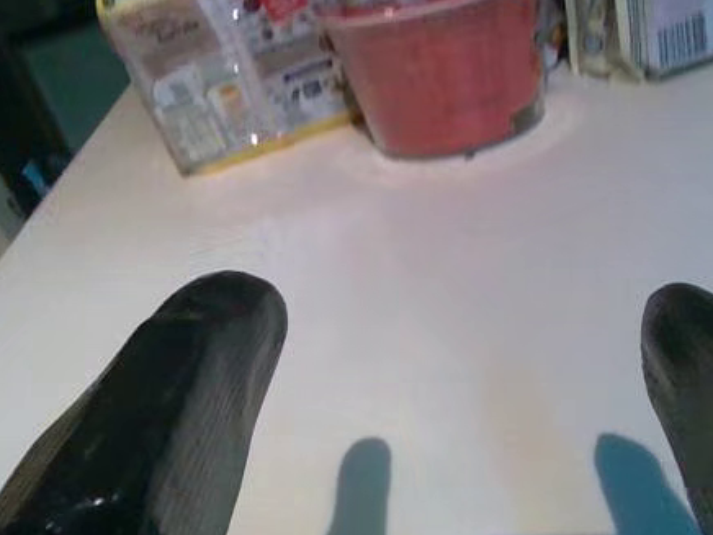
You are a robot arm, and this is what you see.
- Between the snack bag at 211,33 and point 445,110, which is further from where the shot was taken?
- the snack bag at 211,33
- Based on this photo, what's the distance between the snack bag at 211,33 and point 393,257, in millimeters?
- 213 mm
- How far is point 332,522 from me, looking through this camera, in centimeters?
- 17.7 cm
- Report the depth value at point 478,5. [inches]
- 12.4 in
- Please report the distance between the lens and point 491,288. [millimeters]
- 245 mm
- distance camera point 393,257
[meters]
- 0.287 m
